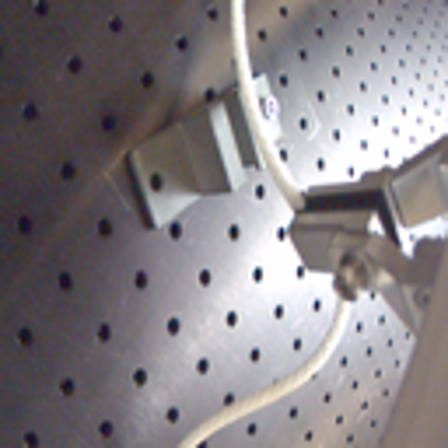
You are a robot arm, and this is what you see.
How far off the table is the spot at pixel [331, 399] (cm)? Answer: 0.0 centimeters.
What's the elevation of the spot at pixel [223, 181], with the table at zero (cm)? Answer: 2.4 centimeters.
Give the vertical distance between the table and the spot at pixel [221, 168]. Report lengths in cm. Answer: 2.5 centimeters.
